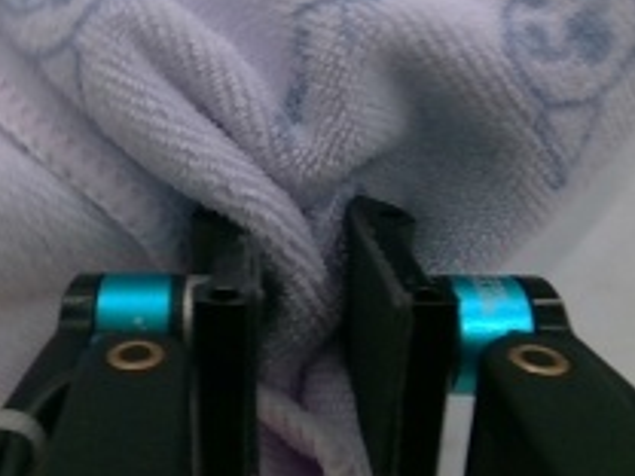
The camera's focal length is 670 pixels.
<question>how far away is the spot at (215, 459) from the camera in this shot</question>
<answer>It's roughly 8.0 cm from the lens.</answer>
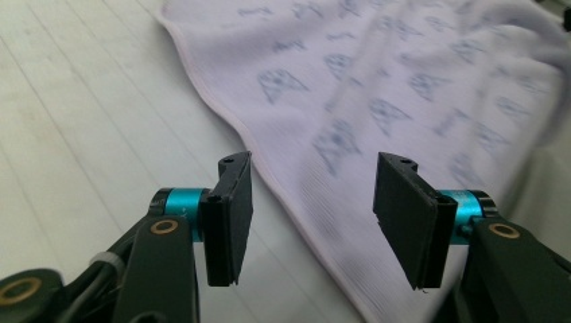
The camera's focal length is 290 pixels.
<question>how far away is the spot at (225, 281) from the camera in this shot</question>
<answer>It's roughly 7.3 cm from the lens.</answer>
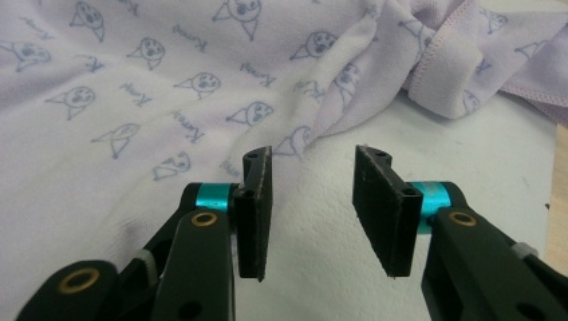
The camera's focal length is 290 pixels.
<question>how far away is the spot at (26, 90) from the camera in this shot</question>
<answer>It's roughly 19.0 cm from the lens.</answer>
